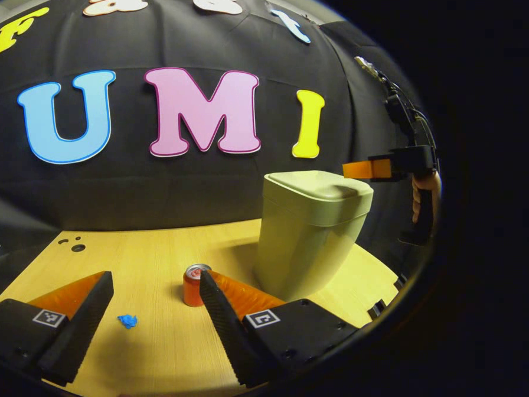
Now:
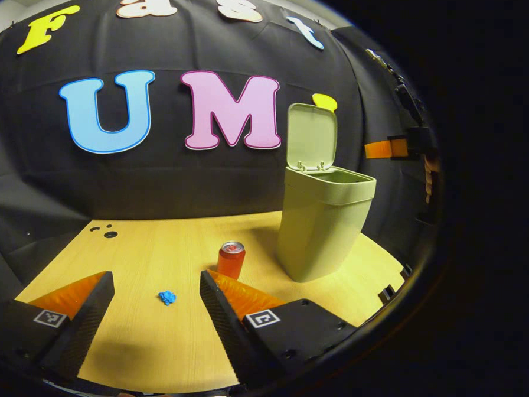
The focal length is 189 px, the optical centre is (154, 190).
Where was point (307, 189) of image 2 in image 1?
[290, 204]
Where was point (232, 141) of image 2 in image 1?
[204, 146]
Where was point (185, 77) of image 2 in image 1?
[149, 75]
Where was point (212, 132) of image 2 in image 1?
[181, 136]
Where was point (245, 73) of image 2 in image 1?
[219, 68]
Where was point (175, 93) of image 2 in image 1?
[138, 93]
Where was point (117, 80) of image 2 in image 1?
[75, 82]
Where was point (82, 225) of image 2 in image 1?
[52, 237]
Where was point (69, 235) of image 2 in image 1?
[39, 247]
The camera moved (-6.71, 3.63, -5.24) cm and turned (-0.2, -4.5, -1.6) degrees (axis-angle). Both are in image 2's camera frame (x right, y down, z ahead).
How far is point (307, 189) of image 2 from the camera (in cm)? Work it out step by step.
In image 1: (290, 204)
Lens distortion: too large to triangulate
Depth ≈ 28.5 cm
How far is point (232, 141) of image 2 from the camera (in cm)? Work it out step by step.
In image 1: (204, 146)
Lens distortion: too large to triangulate
Depth ≈ 58.2 cm
